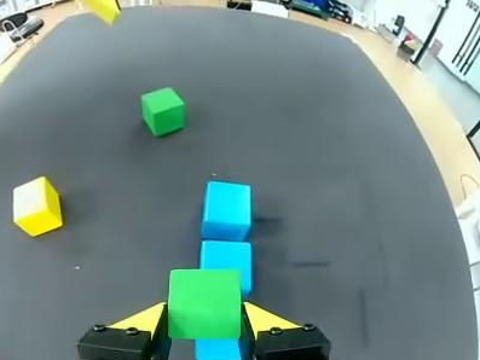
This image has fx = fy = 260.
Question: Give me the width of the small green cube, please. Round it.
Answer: 3 centimetres.

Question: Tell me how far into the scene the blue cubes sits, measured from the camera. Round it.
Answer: 16 centimetres.

